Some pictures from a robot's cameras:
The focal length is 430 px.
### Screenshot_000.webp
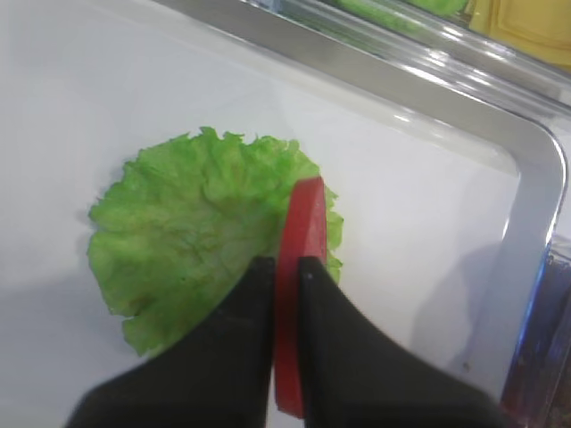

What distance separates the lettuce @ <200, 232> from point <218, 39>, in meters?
Looks like 0.103 m.
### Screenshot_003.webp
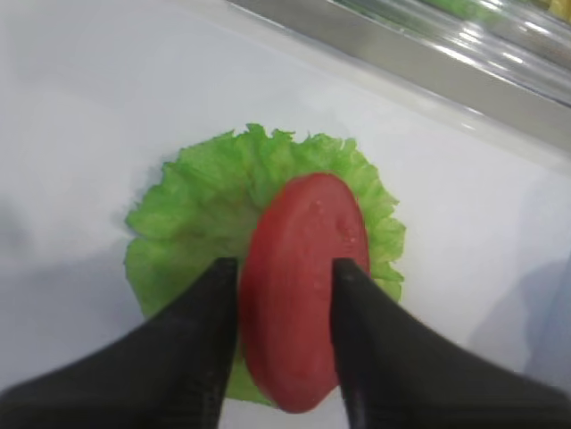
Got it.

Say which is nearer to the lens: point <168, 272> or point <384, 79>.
Point <168, 272> is nearer the lens.
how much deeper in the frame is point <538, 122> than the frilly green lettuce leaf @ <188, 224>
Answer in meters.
Around 0.035 m deeper.
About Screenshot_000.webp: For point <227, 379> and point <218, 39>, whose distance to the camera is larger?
Point <218, 39> lies farther out.
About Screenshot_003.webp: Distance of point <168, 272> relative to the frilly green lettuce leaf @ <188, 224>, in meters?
Roughly 0.021 m in a straight line.
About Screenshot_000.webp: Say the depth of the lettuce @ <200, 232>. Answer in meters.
About 0.207 m.
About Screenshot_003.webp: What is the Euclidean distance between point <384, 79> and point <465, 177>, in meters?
Best guess: 0.064 m.
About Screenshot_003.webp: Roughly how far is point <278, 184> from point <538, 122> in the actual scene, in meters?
The distance is about 0.136 m.
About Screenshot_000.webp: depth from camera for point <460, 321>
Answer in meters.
Maybe 0.243 m.
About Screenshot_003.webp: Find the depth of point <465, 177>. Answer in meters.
Roughly 0.218 m from the viewpoint.
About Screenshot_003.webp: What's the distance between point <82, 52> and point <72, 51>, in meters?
Approximately 0.004 m.
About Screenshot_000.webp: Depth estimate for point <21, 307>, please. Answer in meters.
Roughly 0.208 m from the viewpoint.
